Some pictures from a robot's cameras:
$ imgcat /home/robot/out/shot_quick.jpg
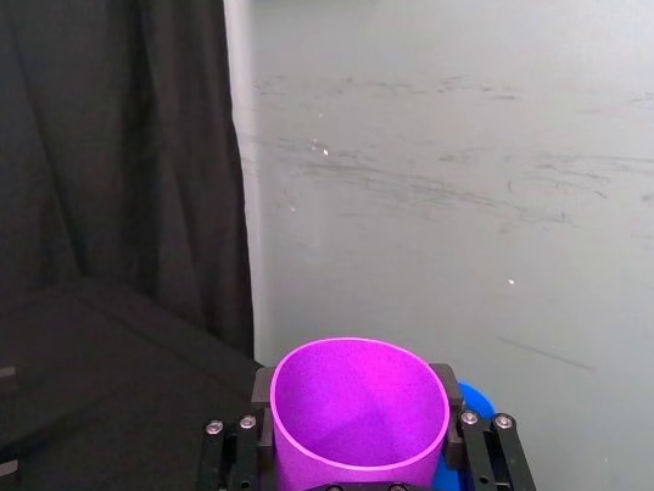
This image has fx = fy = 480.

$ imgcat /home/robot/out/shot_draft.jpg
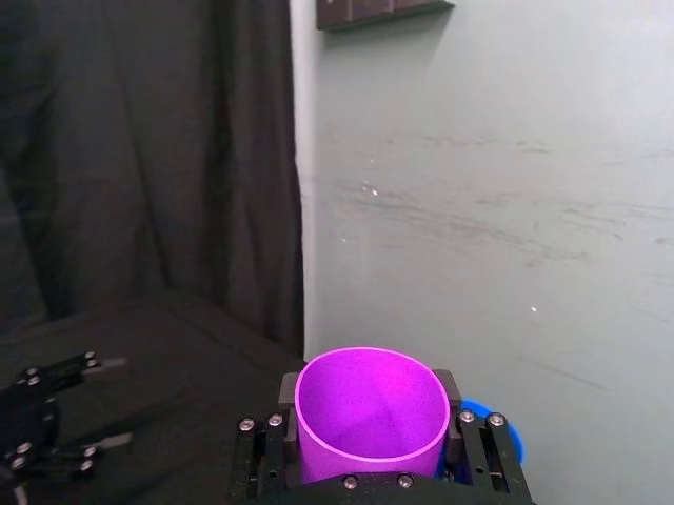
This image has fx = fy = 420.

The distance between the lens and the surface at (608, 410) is 23 in.
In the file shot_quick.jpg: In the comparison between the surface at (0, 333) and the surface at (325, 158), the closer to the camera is the surface at (0, 333).
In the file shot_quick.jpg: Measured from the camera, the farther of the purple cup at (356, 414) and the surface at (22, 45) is the surface at (22, 45).
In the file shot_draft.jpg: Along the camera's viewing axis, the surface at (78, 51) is 25 in out.
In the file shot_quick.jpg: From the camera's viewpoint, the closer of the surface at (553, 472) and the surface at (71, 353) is the surface at (71, 353).
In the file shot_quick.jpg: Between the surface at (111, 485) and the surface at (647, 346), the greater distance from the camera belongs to the surface at (647, 346).
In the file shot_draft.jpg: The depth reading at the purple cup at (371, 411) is 7 in.
